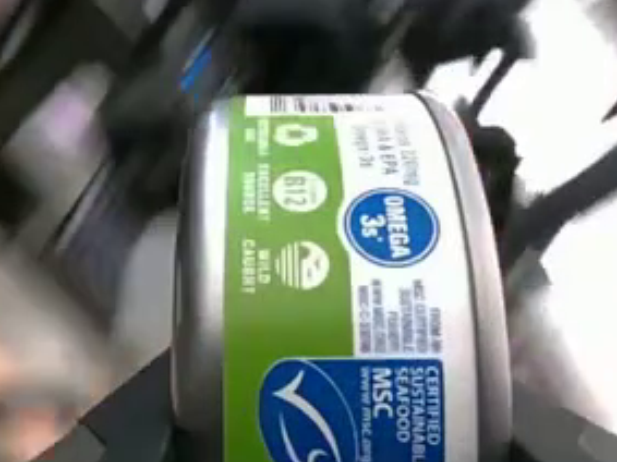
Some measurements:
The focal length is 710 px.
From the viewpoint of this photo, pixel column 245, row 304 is 7.6 centimetres away.
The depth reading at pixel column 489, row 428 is 7.3 centimetres.
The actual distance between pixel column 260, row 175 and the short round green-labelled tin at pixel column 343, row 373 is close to 2.6 centimetres.
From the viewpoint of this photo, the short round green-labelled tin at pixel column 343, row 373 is 7.3 centimetres away.
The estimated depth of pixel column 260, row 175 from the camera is 8.6 centimetres.
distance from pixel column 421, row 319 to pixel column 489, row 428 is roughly 1.3 centimetres
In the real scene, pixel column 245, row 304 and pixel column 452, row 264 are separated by 2.3 centimetres, point to point.
